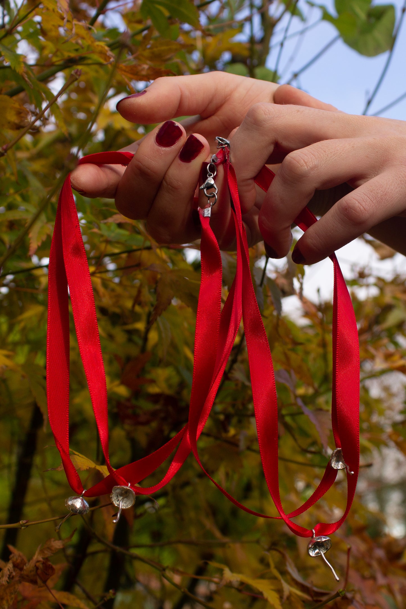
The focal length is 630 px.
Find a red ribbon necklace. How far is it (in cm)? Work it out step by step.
Position in the image: (205, 360)
Opposite edges: (50, 256), (357, 475)
Size in pixels = sqrt((357 - 50)^2 + (475 - 256)^2) = 377 px
Real size: about 20.5 cm
Depth = focal length * real size / size in pixels = 630 * 20.5 / 377 = 34.3 cm
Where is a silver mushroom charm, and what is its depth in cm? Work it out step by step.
Position in the image: (321, 549)
Opposite edges: (313, 531), (338, 581)
Size in pixels = sqrt((338 - 313)^2 + (581 - 531)^2) = 56 px
Real size: about 2.8 cm
Depth = focal length * real size / size in pixels = 630 * 2.8 / 56 = 31.5 cm
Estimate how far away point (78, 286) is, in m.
0.342
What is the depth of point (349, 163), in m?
0.347
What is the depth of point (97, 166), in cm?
37.0
